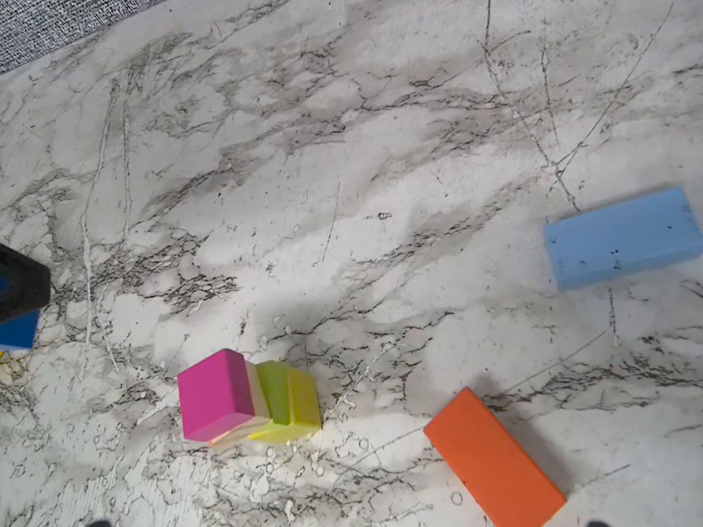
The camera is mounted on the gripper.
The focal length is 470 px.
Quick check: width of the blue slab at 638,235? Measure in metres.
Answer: around 0.03 m
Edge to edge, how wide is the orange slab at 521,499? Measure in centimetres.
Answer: around 3 cm
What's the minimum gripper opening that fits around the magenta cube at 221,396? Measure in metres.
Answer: around 0.04 m
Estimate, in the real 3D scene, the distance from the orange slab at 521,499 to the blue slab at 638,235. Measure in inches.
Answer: around 5 in
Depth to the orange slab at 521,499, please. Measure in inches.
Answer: around 8 in
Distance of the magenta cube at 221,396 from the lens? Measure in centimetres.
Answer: around 21 cm
